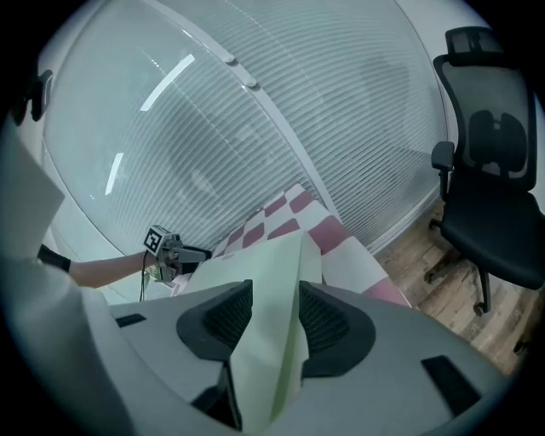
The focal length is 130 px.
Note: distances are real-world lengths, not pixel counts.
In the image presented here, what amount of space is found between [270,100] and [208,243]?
23.69 inches

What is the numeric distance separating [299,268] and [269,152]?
0.396 metres

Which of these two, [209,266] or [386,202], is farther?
[386,202]

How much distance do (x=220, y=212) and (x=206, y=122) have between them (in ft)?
1.074

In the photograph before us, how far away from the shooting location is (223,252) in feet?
1.376

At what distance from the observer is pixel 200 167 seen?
396 millimetres

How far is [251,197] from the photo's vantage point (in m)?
0.477

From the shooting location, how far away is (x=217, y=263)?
227mm

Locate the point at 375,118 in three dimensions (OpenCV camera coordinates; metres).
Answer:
(0.397, -0.385, 0.343)

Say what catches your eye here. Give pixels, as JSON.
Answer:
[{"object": "office chair", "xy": [495, 169]}]

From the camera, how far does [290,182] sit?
46.9 cm

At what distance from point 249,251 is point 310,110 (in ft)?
1.463

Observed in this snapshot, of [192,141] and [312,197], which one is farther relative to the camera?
[192,141]

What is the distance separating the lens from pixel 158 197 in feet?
1.368

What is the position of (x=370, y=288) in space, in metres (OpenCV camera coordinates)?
(0.108, 0.079, 0.113)

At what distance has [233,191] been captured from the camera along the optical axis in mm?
457

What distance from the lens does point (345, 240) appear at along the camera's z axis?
0.577 feet

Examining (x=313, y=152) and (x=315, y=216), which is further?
(x=313, y=152)
